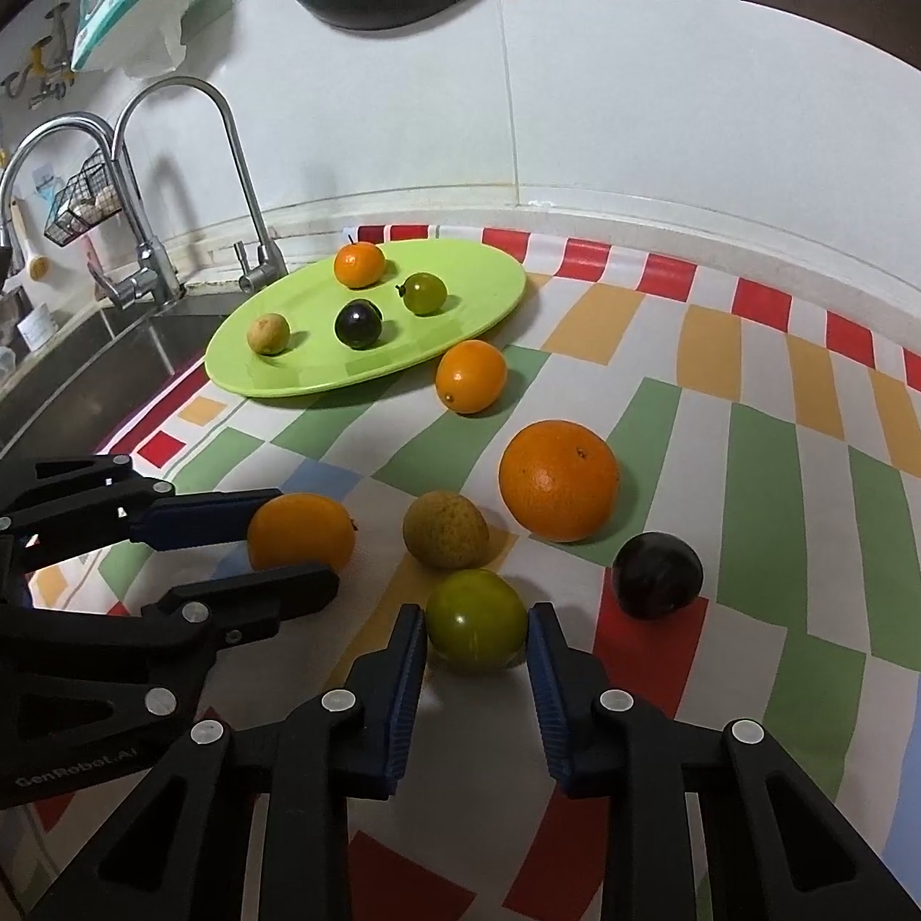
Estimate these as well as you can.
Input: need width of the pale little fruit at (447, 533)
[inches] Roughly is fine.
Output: roughly 1in
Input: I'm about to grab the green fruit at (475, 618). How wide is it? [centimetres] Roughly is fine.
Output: roughly 3cm
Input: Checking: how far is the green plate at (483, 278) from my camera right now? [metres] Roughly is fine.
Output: roughly 0.27m
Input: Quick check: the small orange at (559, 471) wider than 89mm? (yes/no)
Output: no
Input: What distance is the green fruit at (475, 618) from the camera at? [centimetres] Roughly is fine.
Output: roughly 11cm
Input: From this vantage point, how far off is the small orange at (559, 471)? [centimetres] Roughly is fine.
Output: roughly 13cm
